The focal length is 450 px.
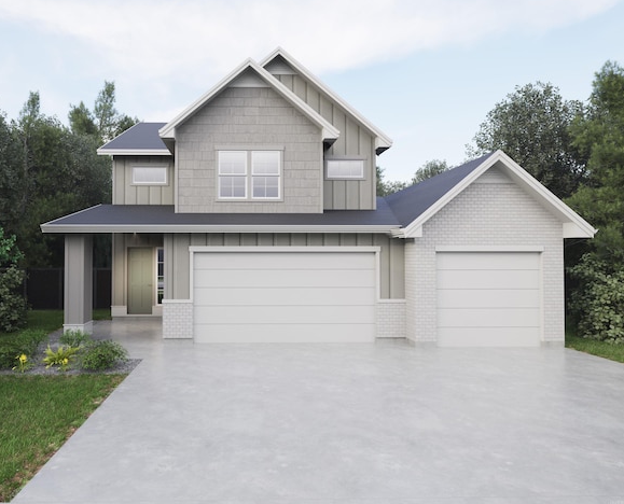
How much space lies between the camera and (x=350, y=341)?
12.4m

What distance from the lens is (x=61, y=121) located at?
32.8 metres

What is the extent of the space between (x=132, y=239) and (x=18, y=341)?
613 cm

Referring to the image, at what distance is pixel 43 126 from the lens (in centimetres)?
2417

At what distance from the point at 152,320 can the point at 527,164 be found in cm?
1879

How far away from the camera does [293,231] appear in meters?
11.9

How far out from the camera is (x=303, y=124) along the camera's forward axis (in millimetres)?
13326

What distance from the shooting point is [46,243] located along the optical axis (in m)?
22.3

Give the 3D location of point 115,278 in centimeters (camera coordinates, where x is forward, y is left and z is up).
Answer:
(1713, 735, -99)

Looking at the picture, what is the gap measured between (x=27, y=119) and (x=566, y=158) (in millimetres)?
30157

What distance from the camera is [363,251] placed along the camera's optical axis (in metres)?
12.5

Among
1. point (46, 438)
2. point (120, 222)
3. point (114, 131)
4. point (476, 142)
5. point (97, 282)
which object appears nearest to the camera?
point (46, 438)

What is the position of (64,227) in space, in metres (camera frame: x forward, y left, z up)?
(11.98, 6.49, 0.64)

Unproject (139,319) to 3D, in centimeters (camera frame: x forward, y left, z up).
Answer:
(1675, 632, -247)

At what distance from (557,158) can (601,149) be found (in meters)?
9.63

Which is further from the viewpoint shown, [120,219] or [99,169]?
[99,169]

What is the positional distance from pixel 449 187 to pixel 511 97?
50.1ft

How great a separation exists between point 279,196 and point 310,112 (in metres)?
2.57

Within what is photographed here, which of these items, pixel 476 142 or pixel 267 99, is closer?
pixel 267 99

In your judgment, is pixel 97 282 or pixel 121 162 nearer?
pixel 121 162

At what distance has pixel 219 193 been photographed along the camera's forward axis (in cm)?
1327

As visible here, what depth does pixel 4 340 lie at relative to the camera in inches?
495

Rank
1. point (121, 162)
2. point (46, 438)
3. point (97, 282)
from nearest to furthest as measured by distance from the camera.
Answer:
point (46, 438) → point (121, 162) → point (97, 282)
